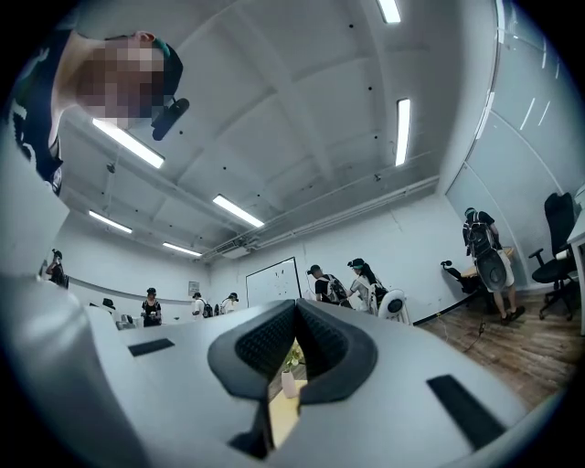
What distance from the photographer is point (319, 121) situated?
7.080 ft

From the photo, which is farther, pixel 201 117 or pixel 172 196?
pixel 172 196

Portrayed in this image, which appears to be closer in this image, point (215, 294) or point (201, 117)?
point (201, 117)

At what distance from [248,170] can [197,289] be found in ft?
16.647

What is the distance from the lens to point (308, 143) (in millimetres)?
2546

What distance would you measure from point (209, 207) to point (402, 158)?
171.53 inches

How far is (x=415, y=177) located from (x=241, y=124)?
417.4 cm

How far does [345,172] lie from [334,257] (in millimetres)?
2222

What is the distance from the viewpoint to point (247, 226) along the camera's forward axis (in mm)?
4013

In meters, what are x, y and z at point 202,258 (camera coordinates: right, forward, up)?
(-3.637, 4.755, -0.982)

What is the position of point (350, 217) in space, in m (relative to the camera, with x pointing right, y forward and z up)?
(1.316, 3.205, 0.385)

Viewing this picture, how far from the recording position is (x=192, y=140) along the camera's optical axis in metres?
1.939

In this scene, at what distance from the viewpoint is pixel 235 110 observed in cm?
174.5

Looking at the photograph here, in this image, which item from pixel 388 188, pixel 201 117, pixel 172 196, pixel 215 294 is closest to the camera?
pixel 201 117

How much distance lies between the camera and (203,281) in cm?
505.2

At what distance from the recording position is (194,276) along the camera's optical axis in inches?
188.28

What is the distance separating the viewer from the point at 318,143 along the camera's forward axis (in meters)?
2.564

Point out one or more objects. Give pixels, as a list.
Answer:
- vase (288, 382)
